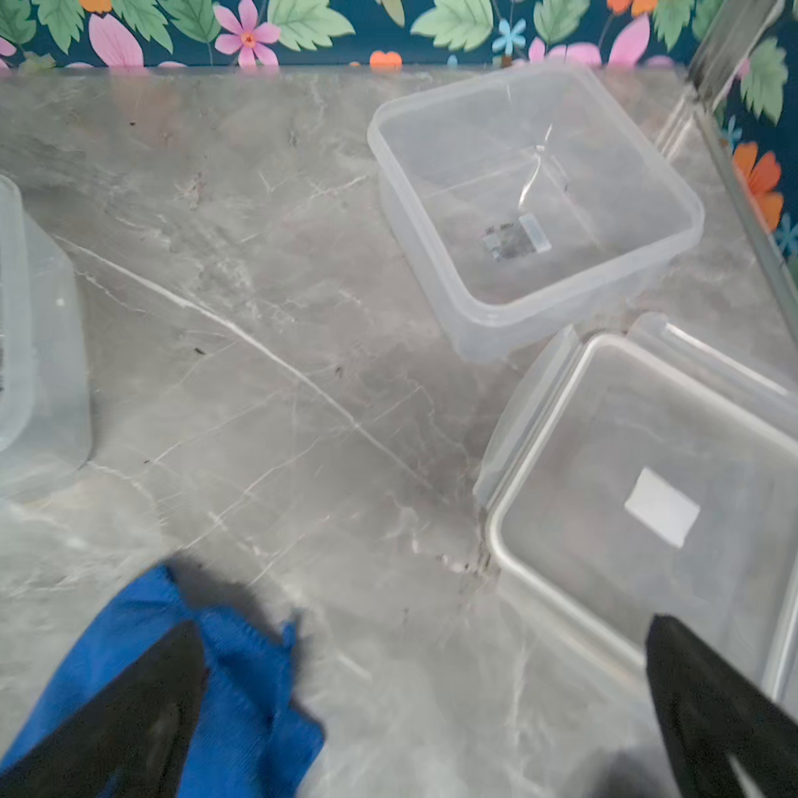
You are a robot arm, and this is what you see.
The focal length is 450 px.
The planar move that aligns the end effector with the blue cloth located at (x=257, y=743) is 8 cm left and 15 cm down.
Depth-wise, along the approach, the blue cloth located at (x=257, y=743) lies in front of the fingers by 6 cm.
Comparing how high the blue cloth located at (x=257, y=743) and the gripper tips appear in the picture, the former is lower.
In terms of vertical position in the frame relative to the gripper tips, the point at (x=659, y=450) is further up.
